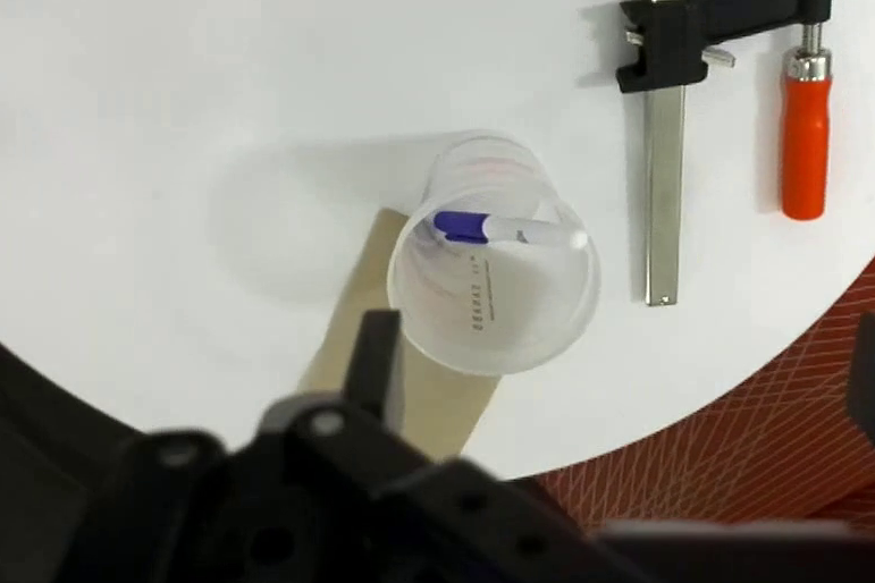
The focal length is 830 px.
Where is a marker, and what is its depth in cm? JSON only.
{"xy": [478, 229], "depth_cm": 41.1}
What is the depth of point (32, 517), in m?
1.454
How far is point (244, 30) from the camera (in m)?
0.420
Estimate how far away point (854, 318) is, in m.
0.919
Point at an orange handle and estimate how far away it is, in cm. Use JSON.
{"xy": [806, 93], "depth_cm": 43.3}
